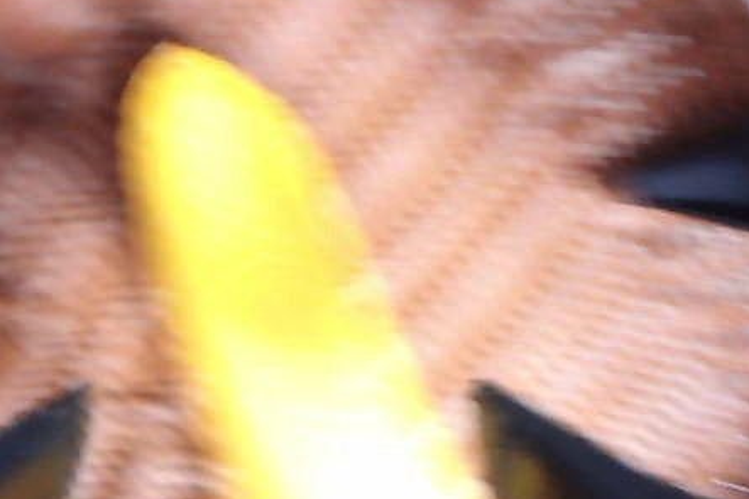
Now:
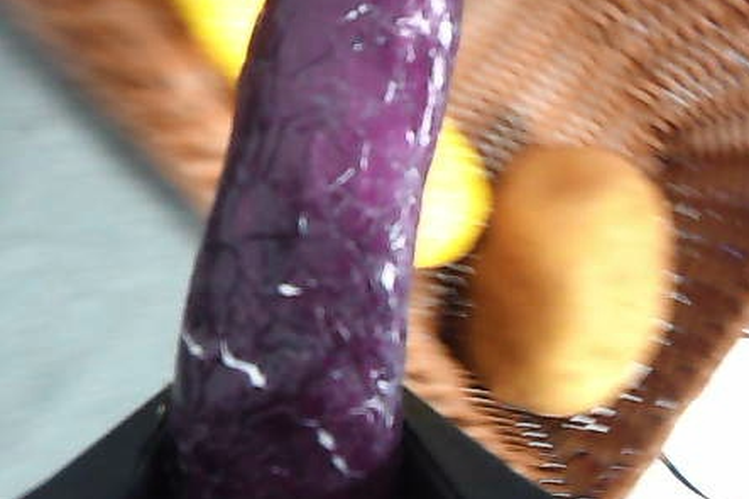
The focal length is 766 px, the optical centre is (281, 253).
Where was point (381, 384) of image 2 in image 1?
moved
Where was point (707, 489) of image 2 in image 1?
out of view
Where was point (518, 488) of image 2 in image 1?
on the gripper
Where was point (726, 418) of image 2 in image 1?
out of view
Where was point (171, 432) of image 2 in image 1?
on the gripper
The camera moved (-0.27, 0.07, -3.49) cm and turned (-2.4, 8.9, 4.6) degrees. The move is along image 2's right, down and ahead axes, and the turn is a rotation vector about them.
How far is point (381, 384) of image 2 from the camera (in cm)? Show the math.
In image 1: it moved, so can't triangulate
Estimated depth ≈ 10.0 cm
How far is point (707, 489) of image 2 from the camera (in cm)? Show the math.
In image 1: out of view, so can't triangulate
Estimated depth ≈ 49.8 cm
